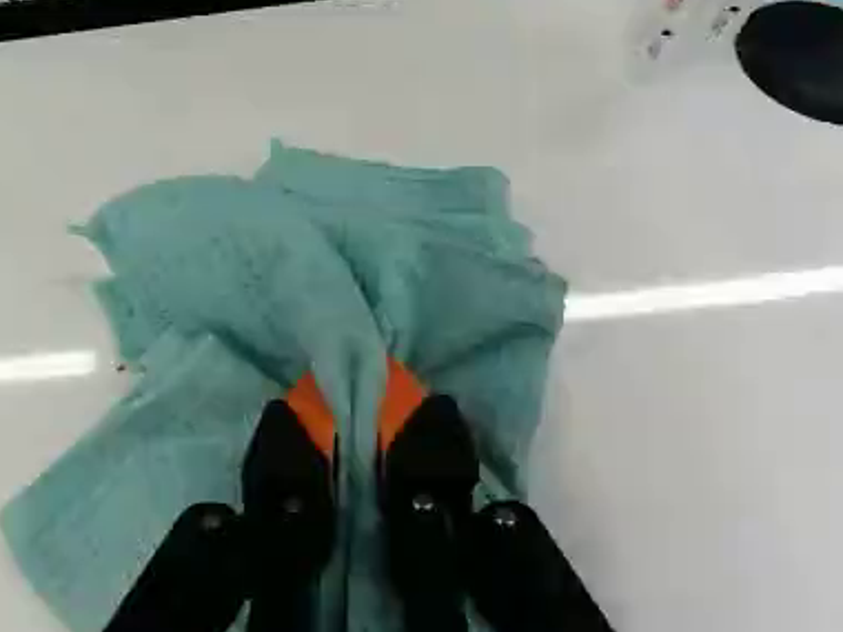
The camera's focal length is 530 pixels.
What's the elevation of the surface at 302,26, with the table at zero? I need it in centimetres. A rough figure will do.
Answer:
Its height is 0 cm.
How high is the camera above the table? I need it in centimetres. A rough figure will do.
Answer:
It's 21 cm up.
